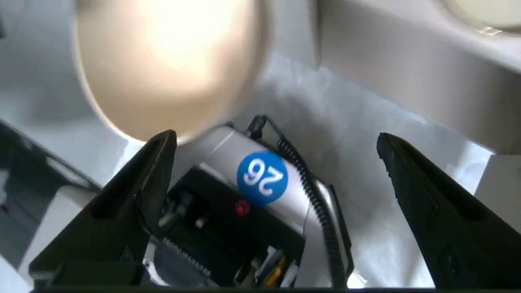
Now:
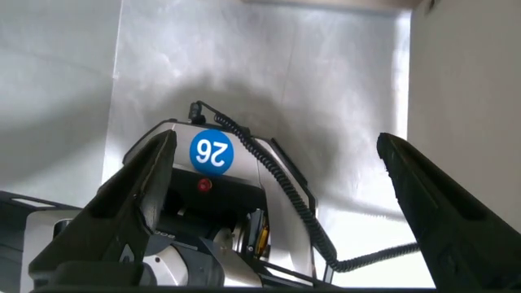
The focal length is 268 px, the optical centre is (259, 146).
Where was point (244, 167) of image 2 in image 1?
[292, 205]
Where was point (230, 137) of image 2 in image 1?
[289, 169]
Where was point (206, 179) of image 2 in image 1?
[245, 201]
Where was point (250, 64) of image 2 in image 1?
[320, 89]
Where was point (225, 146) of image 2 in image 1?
[280, 175]
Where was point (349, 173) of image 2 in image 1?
[384, 238]
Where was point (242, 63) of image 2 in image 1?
[313, 85]
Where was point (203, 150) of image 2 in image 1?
[254, 172]
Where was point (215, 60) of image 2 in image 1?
[285, 72]
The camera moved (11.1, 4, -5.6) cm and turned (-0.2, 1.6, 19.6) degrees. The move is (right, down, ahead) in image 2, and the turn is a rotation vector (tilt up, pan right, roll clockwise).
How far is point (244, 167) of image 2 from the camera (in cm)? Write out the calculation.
Same point in image 1: (292, 205)
Lens distortion: small
With the camera's turn undone = (292, 205) rotated by (0.2, -1.6, -19.6) degrees = (302, 191)
Disparity in x = 302 − 244 = 58 px
Pixels from centre = 302 − 259 = 43 px
Depth = (focal length × move right − pixels from centre × move ahead) / disparity = (268 × 11.1 − 43 × (-5.6)) / 58 = (2974.8 − (-240.8)) / 58 = 3215.6 / 58 = 55.4 cm
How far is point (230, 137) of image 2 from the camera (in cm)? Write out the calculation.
Same point in image 1: (289, 169)
Lens distortion: small
With the camera's turn undone = (289, 169) rotated by (0.2, -1.6, -19.6) degrees = (287, 158)
Disparity in x = 287 − 230 = 57 px
Pixels from centre = 287 − 259 = 28 px
Depth = (focal length × move right − pixels from centre × move ahead) / disparity = (268 × 11.1 − 28 × (-5.6)) / 57 = (2974.8 − (-156.8)) / 57 = 3131.6 / 57 = 54.9 cm
